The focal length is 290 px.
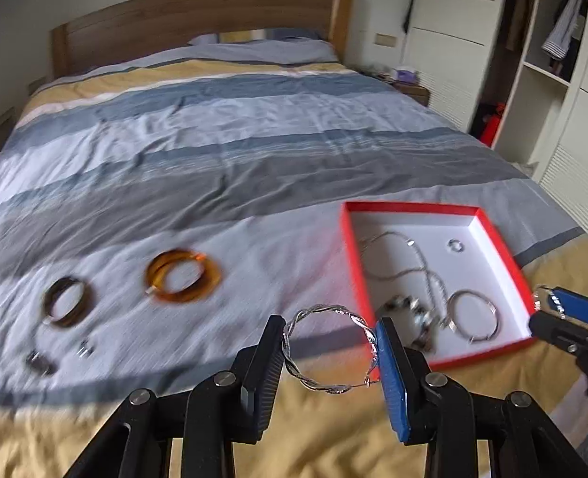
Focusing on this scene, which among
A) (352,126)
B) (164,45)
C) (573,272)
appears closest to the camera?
(573,272)

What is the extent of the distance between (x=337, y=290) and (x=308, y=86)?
34.37 inches

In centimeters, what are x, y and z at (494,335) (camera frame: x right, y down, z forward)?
(21.9, 10.7, 25.1)

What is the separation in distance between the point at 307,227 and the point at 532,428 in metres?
0.34

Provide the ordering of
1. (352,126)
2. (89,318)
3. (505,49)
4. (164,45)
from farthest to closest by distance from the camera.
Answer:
(164,45), (505,49), (352,126), (89,318)

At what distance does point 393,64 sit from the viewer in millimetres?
1744

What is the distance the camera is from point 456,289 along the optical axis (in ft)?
0.98

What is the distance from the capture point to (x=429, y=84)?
5.059ft

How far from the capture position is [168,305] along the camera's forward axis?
27.4 cm

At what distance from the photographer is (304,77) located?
1039 millimetres

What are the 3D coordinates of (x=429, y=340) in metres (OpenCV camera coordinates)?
(0.133, 0.102, 0.253)

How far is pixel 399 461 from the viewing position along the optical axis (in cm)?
17.0

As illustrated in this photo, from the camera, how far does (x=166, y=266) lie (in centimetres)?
30.9

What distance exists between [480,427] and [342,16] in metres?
1.95

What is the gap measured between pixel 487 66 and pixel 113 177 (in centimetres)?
166.7

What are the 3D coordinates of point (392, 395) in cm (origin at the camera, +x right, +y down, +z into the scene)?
(2.9, 4.8, 7.5)

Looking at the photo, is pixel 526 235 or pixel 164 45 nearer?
pixel 526 235

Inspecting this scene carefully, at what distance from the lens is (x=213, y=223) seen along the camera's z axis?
0.37 m

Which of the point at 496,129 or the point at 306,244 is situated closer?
the point at 306,244

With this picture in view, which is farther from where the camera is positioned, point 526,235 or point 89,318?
point 526,235

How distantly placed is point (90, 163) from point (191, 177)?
285mm

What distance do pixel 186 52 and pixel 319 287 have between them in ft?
4.53

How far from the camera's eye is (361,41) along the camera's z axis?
1587mm
